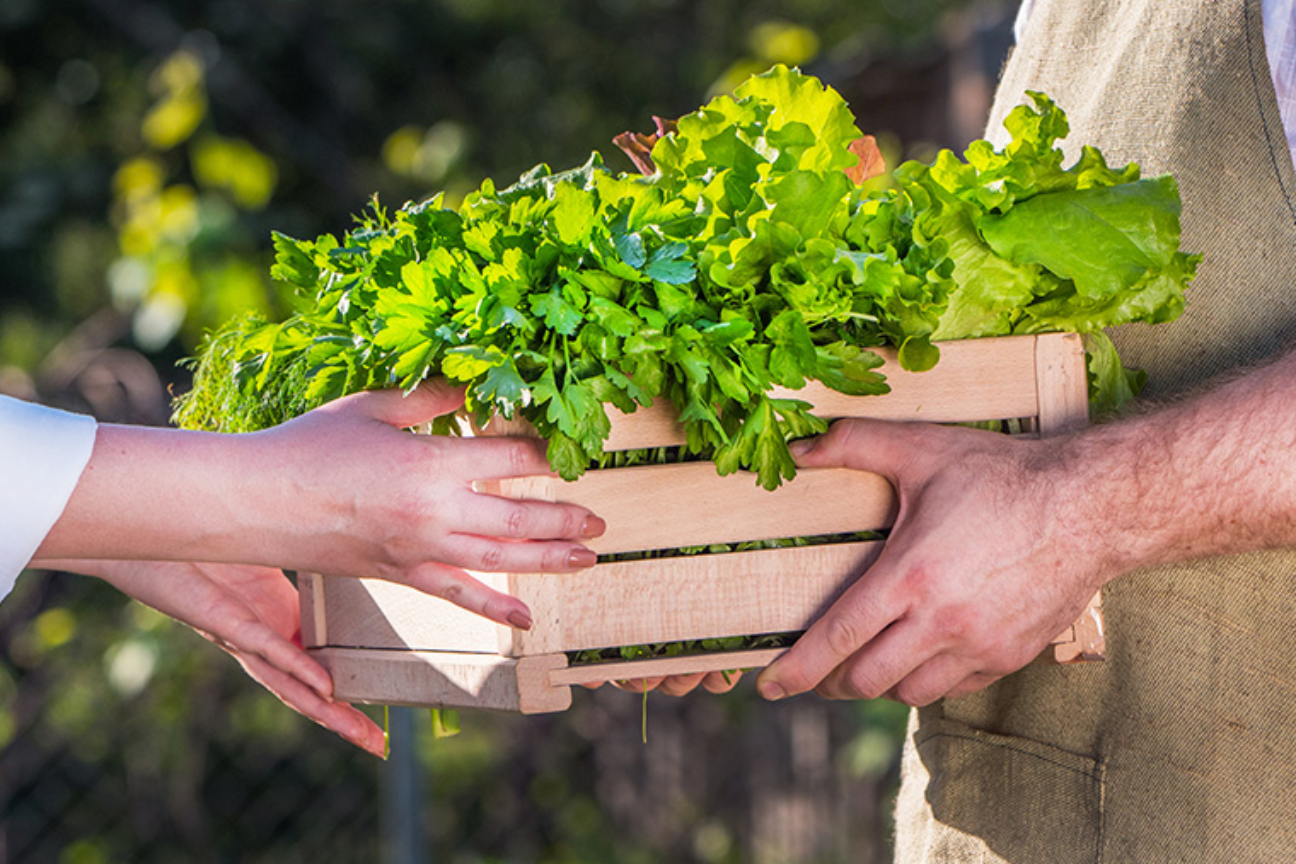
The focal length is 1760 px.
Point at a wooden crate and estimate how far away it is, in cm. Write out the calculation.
Position in the image: (682, 587)
Opposite edges: (335, 689), (1085, 396)
Size in pixels = √((1085 - 335)² + (689 - 396)²) = 805 px
True size ≈ 38.0 cm
Distance = focal length · true size / size in pixels = 1760 · 38.0 / 805 = 83.1 cm
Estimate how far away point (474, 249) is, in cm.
77.4
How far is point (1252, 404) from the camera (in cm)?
78.1
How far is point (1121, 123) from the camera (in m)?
0.876
